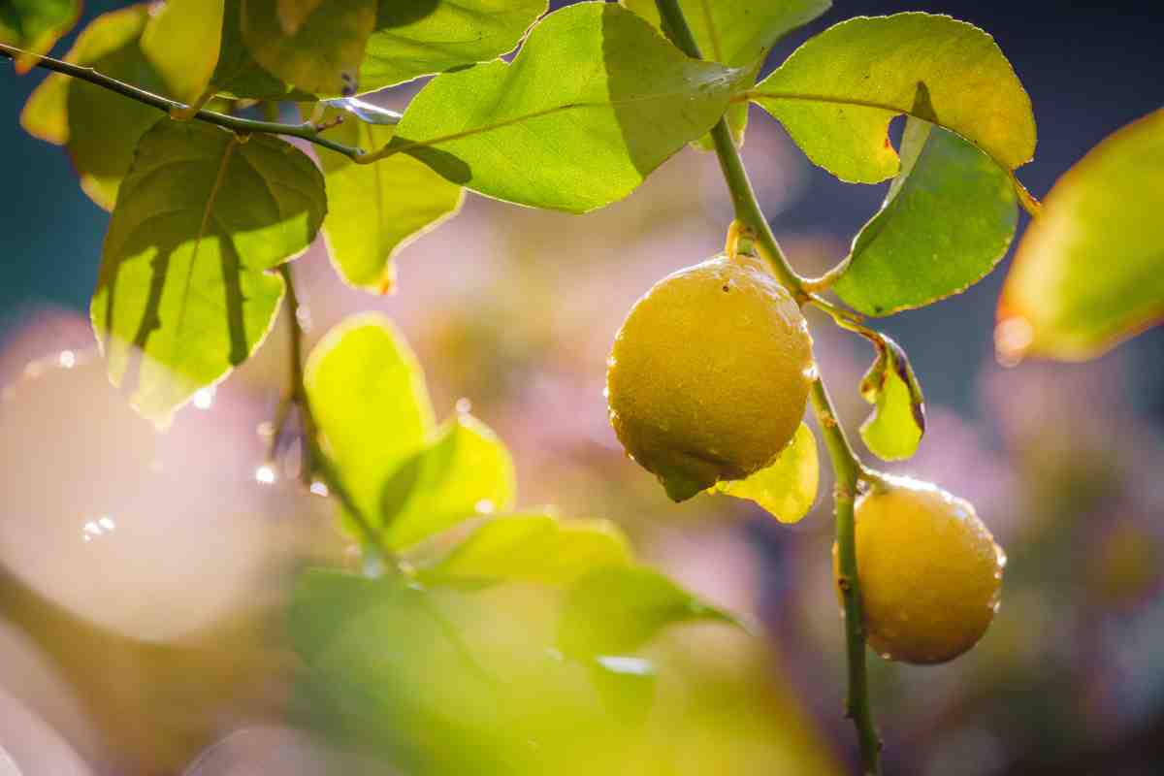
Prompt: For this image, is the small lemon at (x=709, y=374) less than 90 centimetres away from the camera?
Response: Yep.

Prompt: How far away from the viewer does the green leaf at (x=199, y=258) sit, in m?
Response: 0.427 metres.

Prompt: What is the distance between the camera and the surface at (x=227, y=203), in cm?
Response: 41.4 centimetres.

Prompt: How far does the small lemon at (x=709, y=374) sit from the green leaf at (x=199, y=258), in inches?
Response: 6.0 inches.

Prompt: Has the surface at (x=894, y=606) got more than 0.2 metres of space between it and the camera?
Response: Yep.

